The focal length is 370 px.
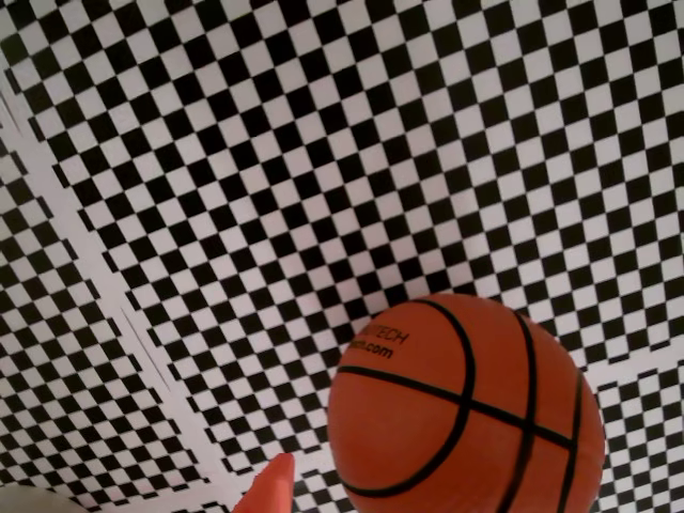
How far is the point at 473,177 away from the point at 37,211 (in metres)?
0.125

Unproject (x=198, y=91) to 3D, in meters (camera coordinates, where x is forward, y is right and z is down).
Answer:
(0.097, -0.037, -0.044)

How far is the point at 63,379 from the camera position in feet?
0.411

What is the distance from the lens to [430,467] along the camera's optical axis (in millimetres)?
67

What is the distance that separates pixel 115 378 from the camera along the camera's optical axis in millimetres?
125

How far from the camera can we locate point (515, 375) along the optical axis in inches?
2.81

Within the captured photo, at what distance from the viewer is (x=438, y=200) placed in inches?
4.14

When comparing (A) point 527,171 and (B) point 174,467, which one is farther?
(B) point 174,467

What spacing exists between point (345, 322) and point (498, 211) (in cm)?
5.6

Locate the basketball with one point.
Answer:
[465, 410]

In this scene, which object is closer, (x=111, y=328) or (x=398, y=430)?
(x=398, y=430)

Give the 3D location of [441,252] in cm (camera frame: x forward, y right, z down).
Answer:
(11.0, 3.0, -0.3)

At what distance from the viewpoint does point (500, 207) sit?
0.106 meters

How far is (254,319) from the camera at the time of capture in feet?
0.386

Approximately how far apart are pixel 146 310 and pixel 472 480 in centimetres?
10.1

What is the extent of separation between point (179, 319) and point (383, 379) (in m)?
0.072

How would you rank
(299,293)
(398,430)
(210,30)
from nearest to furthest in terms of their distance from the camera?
(398,430) < (210,30) < (299,293)

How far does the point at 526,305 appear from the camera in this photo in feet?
0.377
